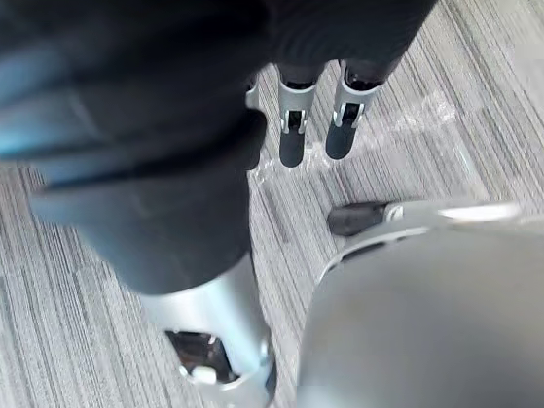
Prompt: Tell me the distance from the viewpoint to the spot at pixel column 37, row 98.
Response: approx. 36 mm

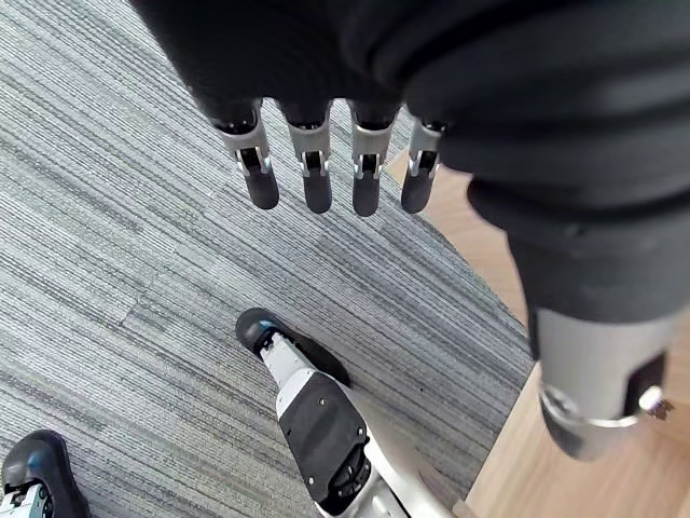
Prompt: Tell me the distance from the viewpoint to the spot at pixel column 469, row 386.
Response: approx. 554 mm

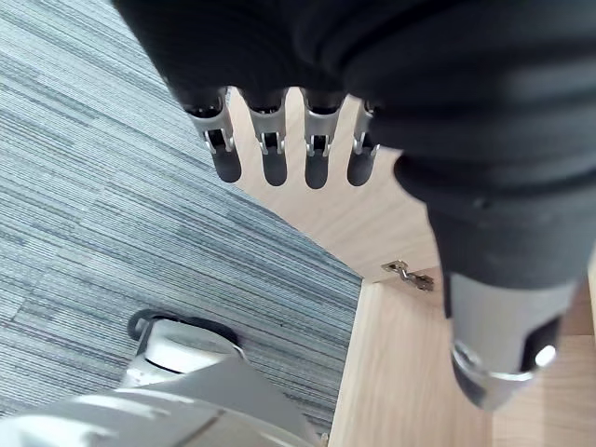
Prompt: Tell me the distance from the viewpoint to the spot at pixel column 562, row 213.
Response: approx. 42 mm

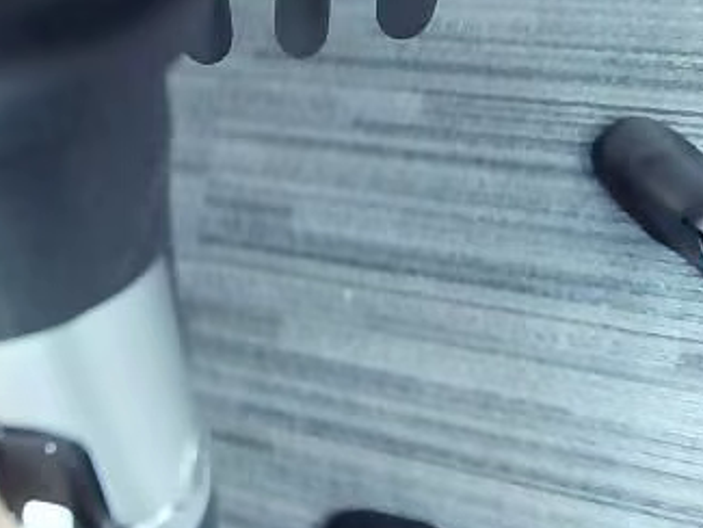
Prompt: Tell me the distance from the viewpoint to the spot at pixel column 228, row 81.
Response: approx. 606 mm

